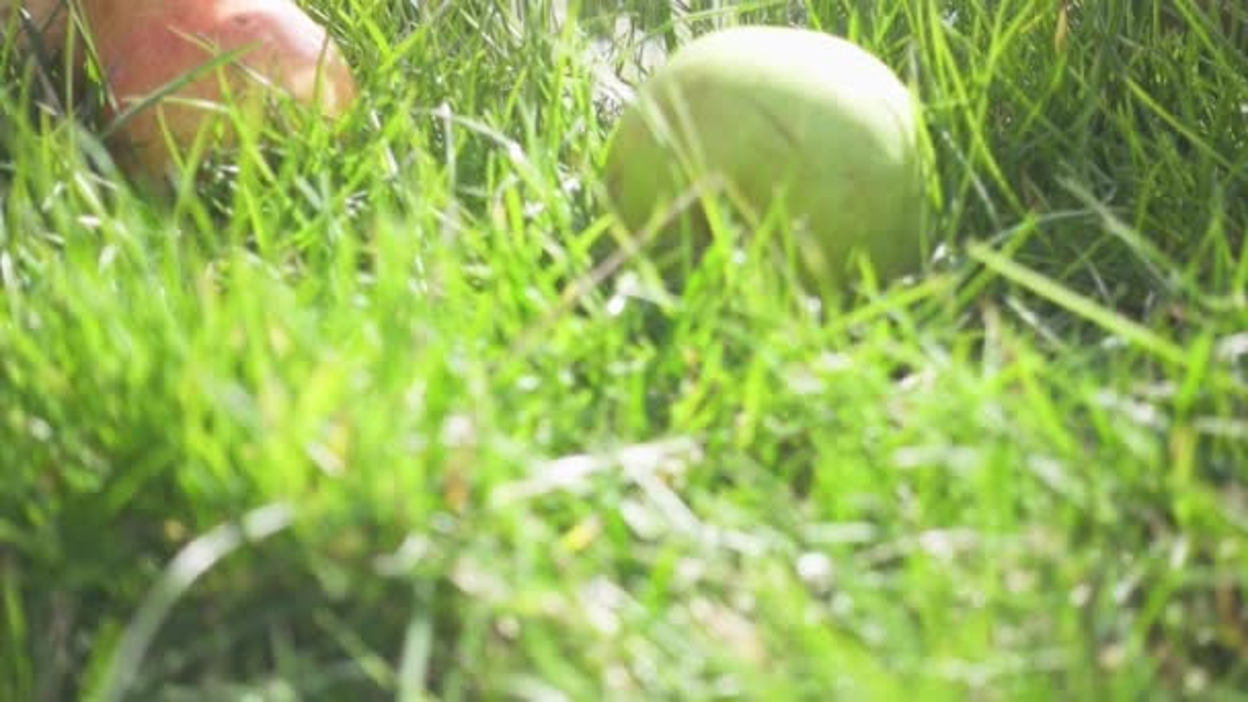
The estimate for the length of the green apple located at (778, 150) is 0.072 meters.
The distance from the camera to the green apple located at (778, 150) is 0.617 meters.
